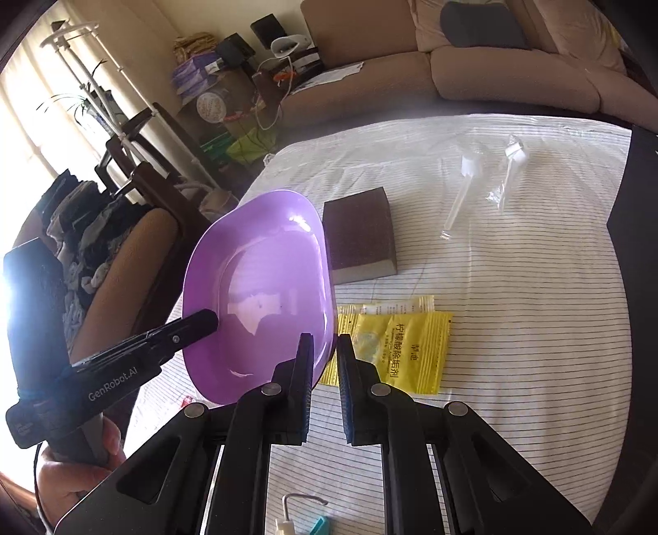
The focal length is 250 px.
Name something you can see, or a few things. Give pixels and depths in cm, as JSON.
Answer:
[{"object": "bowl", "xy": [262, 288], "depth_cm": 17.6}, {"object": "brown sponge block", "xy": [360, 238], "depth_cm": 22.4}]

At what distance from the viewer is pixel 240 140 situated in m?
1.069

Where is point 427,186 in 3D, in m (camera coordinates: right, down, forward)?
(0.115, -0.097, 0.253)

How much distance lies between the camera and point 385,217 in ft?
0.733

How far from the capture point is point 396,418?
0.201ft

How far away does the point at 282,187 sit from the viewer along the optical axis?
381 mm

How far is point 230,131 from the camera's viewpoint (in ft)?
3.728

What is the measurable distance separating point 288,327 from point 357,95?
829mm

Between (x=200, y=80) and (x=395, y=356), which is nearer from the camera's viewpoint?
(x=395, y=356)

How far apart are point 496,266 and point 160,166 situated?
1596mm

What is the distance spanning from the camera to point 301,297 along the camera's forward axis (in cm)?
15.3

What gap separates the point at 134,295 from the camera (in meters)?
0.613

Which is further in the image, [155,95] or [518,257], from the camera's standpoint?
[155,95]

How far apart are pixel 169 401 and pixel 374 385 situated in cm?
28.9

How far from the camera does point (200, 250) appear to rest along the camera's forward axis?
0.184 m

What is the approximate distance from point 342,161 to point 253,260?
24.2 centimetres

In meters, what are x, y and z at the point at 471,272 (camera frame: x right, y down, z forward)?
(0.120, -0.001, 0.180)
